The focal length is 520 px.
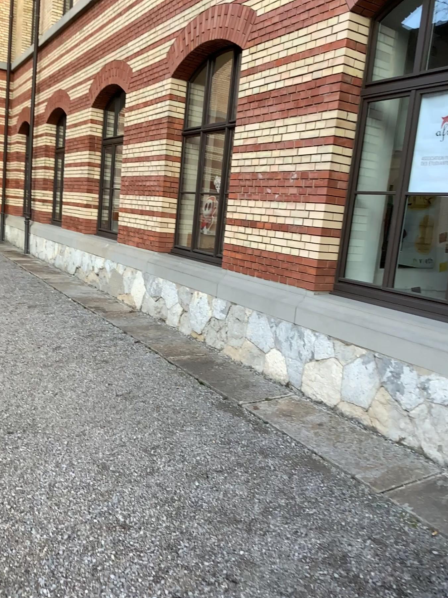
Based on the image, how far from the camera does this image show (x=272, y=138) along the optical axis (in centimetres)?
491

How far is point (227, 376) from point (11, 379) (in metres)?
1.89

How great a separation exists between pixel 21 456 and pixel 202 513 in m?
1.20

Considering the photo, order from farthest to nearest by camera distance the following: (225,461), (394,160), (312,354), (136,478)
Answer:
(312,354) → (394,160) → (225,461) → (136,478)

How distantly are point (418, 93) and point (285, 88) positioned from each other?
4.19 feet

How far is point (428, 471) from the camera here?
133 inches

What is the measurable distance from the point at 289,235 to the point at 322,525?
2755 mm

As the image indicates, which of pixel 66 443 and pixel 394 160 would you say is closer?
pixel 66 443

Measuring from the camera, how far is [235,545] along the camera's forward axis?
2.51 m

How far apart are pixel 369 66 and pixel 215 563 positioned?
12.9 ft

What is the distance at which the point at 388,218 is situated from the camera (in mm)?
4344

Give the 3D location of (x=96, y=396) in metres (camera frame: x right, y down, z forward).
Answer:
(-1.03, 0.78, 4.24)

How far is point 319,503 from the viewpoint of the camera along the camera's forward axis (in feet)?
9.64

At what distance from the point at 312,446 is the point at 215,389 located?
1227 mm

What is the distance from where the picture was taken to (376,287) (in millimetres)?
4484

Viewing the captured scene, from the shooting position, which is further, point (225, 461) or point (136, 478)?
point (225, 461)

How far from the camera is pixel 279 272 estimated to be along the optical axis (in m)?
4.94

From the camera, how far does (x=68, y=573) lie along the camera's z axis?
2.24 metres

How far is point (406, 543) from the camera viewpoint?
8.65ft

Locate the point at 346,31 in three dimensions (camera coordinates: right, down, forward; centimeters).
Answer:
(105, -227, 442)

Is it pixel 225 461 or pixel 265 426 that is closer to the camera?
pixel 225 461

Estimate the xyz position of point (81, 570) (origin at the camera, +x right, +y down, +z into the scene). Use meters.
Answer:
(-0.61, 1.16, 2.26)

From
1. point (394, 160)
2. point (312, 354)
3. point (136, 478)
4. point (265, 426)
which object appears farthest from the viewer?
point (312, 354)
